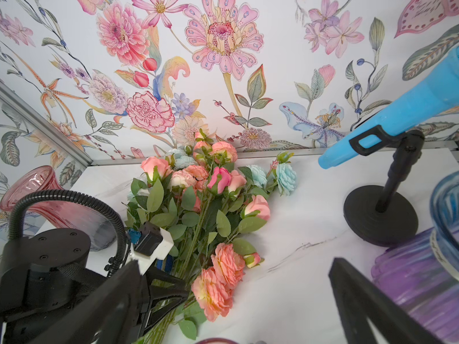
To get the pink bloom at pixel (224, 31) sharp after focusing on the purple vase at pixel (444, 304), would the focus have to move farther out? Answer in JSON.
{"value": "yes"}
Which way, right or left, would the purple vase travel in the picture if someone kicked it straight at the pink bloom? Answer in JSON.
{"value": "left"}
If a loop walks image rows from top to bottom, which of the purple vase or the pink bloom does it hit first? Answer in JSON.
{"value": "the pink bloom"}
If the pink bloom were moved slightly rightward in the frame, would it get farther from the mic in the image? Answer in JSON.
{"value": "no"}
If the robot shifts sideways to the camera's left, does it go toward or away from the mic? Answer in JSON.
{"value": "away from"}
